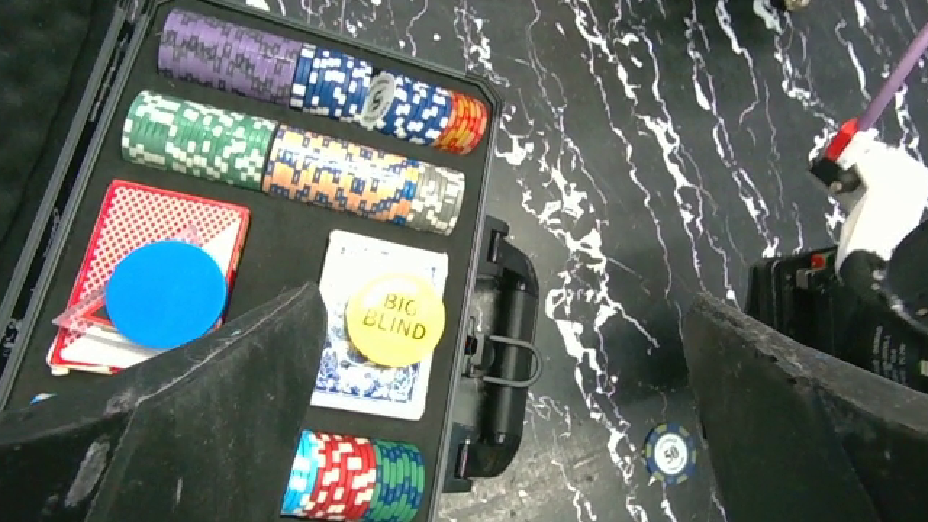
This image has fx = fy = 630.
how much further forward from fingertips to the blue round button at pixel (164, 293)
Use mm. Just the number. 76
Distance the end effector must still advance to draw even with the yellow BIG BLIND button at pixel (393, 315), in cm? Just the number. 8.8
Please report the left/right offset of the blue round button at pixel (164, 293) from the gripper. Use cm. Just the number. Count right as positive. -15.4
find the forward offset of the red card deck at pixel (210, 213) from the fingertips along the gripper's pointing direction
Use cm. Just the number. 12.4
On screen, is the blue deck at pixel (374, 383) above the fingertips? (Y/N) N
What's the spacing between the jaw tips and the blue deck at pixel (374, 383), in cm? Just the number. 19.5
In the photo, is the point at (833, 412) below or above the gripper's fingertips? below
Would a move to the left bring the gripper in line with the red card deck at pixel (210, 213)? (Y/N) Y
